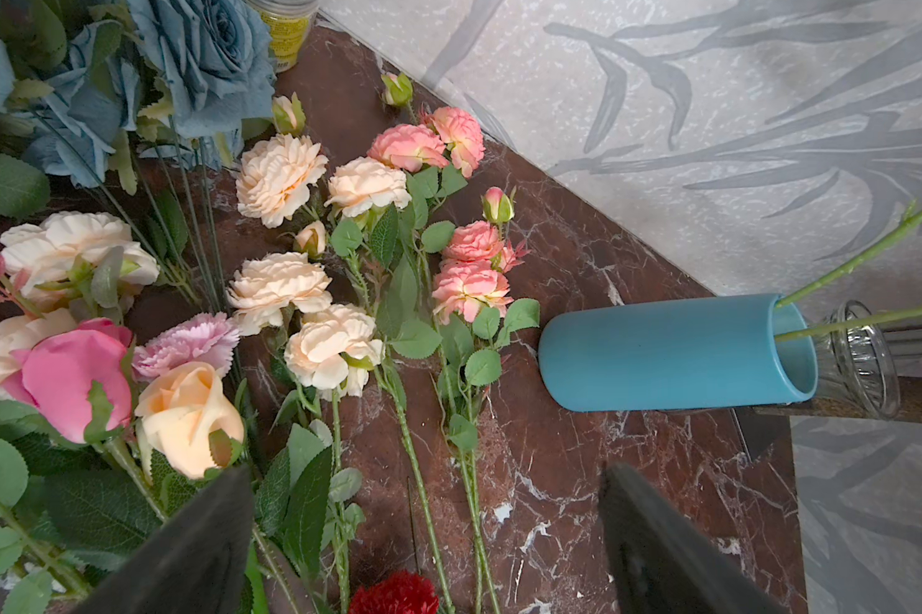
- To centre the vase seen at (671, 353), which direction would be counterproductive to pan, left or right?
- Left.
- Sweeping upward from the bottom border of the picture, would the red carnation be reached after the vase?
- No.
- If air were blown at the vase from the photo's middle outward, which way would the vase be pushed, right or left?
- Right.
